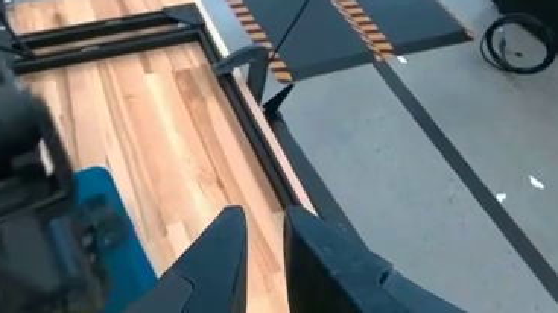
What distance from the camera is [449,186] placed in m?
1.92

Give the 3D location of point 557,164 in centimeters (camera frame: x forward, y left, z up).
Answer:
(209.1, -109.2, -3.0)

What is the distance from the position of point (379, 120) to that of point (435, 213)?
1.444 feet

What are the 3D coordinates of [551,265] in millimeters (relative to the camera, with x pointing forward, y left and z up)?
(1793, -911, -365)

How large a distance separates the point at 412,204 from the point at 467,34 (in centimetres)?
112.3

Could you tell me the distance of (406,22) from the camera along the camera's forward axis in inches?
98.53

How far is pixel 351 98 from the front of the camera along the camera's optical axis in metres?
2.11

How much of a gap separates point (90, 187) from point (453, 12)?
2441 mm

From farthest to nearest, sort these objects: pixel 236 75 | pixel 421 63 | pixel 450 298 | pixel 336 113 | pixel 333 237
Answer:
1. pixel 421 63
2. pixel 336 113
3. pixel 450 298
4. pixel 236 75
5. pixel 333 237

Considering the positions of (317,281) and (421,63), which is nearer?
(317,281)

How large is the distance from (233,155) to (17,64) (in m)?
0.37

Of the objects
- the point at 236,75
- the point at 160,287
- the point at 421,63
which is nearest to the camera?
the point at 160,287

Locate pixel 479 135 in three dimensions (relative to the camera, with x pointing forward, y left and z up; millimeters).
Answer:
(2107, -805, 86)

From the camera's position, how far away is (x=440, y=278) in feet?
5.50

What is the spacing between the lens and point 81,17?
2.733 feet

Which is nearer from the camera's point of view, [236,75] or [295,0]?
[236,75]

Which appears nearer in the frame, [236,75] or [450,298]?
[236,75]

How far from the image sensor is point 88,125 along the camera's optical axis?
27.76 inches

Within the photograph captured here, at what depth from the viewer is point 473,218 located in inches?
72.74

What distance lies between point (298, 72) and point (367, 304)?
6.948ft

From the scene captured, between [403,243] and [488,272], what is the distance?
0.28m

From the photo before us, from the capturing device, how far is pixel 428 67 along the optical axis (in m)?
2.32

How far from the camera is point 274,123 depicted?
3.946 ft
